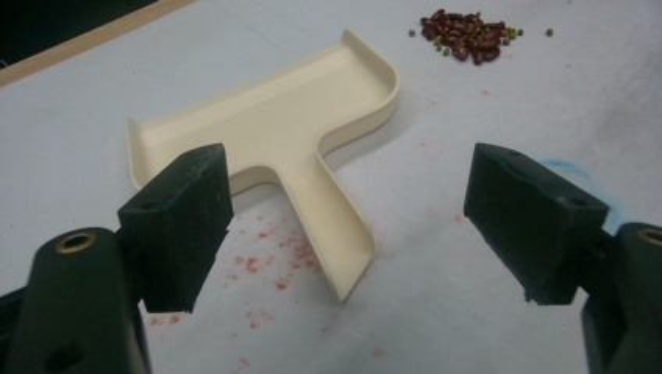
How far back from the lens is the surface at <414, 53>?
Somewhere near 25.4 cm.

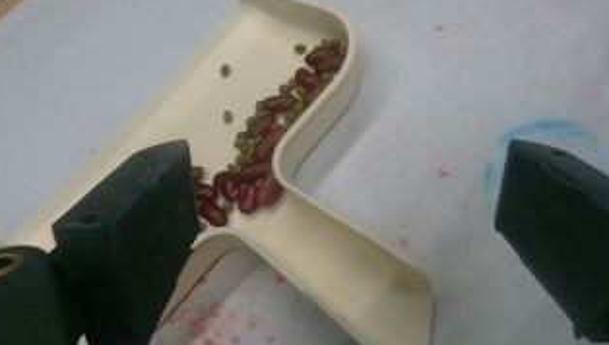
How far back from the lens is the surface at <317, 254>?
Somewhere near 14.8 cm.

